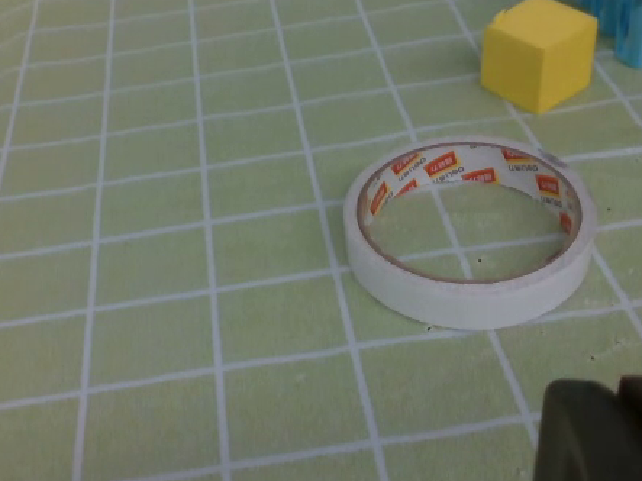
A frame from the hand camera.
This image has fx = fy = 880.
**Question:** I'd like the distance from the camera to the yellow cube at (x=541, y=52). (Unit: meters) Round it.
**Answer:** around 0.41 m

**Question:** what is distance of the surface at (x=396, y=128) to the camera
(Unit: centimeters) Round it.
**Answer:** around 43 cm

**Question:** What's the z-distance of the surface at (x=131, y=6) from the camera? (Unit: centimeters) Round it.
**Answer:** around 56 cm

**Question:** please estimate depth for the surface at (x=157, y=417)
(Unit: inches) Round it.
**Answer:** around 12 in

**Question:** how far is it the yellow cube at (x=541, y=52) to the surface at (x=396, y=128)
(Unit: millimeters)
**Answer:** around 75 mm

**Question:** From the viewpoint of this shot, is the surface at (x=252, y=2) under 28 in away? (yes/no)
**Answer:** yes

